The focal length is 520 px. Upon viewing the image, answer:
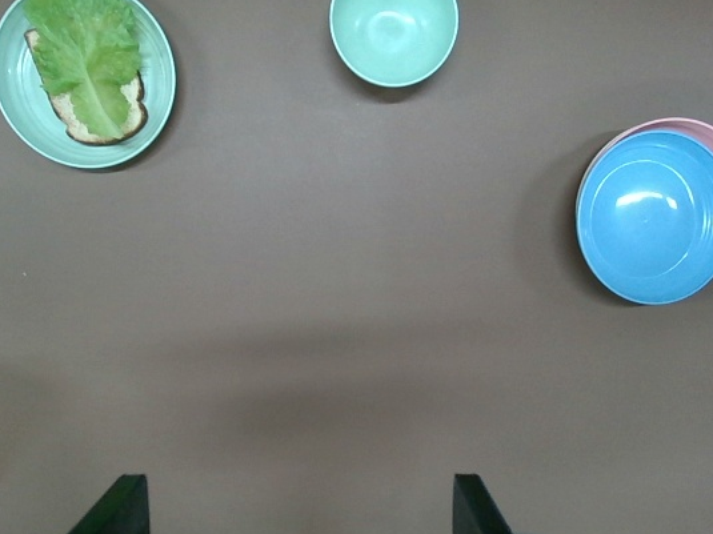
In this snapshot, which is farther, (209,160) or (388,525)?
(388,525)

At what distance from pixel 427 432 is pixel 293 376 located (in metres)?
0.185

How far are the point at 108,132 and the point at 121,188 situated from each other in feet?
0.220

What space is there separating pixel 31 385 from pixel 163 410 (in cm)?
16.6

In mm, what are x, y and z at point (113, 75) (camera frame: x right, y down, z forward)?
(-266, -210, 560)

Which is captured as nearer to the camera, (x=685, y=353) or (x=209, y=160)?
(x=209, y=160)

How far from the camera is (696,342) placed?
0.665 metres

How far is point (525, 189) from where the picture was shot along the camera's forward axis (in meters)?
0.629

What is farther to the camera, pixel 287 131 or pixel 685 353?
pixel 685 353

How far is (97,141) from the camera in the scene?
0.573 meters

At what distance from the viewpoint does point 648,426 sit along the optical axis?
673mm

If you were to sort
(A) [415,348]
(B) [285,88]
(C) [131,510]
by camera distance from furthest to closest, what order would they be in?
1. (A) [415,348]
2. (B) [285,88]
3. (C) [131,510]

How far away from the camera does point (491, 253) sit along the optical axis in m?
0.635

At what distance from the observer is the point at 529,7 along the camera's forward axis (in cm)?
60.6

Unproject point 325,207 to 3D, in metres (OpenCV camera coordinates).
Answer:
(-0.037, -0.070, 0.615)

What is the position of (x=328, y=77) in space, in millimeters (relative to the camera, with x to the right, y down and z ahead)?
(-33, -216, 600)

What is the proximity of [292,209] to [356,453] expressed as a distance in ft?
1.043

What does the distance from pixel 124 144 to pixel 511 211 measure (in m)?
0.458

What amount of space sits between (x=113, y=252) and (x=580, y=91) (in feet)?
1.909

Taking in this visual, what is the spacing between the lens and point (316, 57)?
1.957 feet

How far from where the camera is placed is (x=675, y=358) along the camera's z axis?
0.665 metres

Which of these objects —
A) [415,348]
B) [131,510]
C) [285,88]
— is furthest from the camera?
[415,348]

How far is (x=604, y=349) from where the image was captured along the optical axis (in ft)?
2.159
